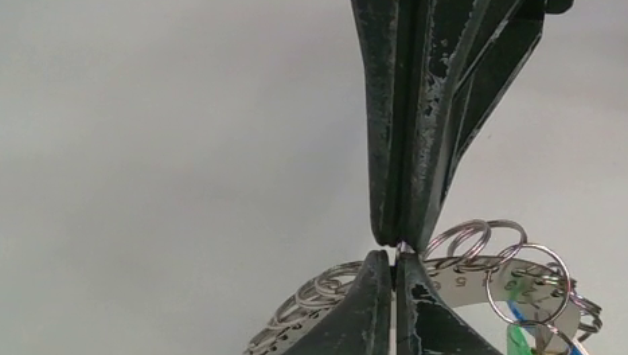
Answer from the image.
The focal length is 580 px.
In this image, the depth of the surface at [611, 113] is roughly 34.7 cm.
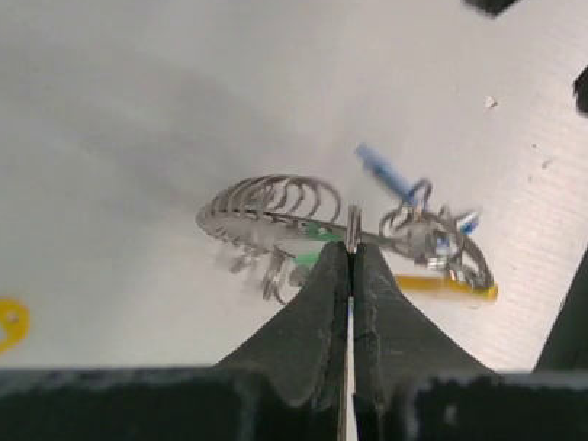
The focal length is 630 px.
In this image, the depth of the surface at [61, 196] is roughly 29.1 cm.
